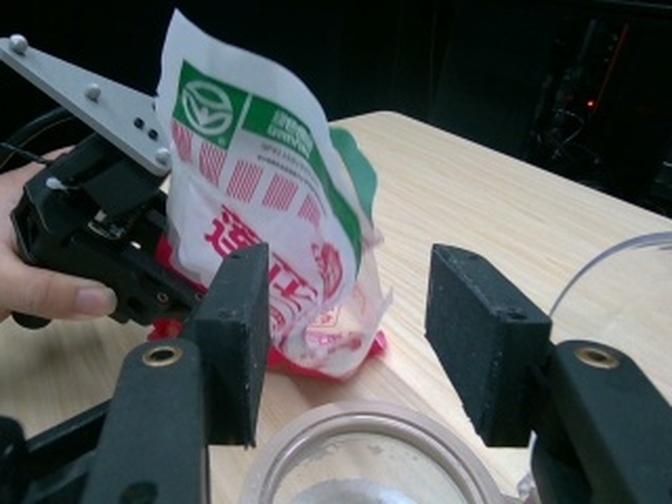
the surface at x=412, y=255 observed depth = 40 centimetres.
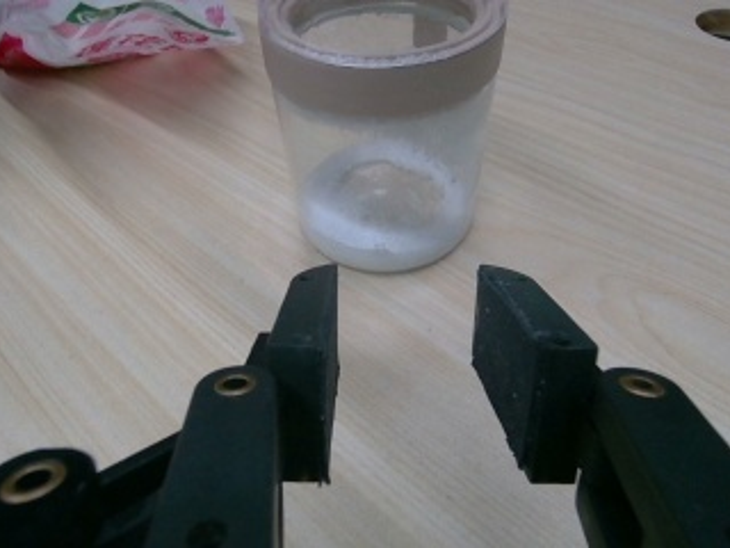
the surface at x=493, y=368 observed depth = 9 centimetres.
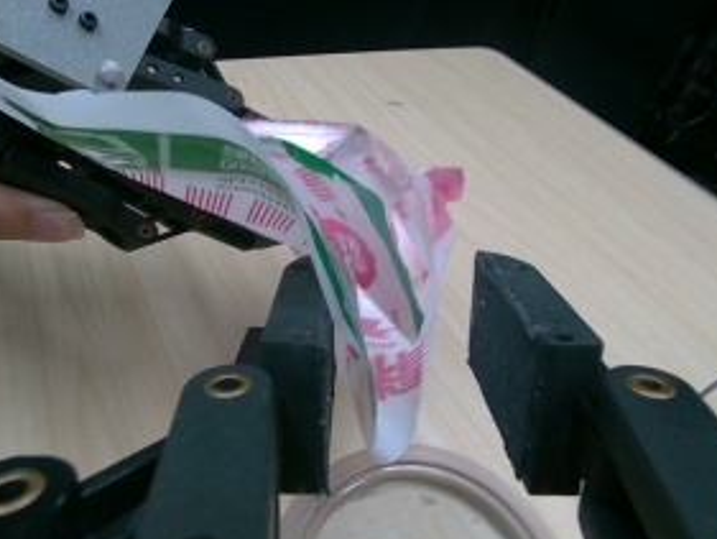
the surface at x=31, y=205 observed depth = 19 centimetres.
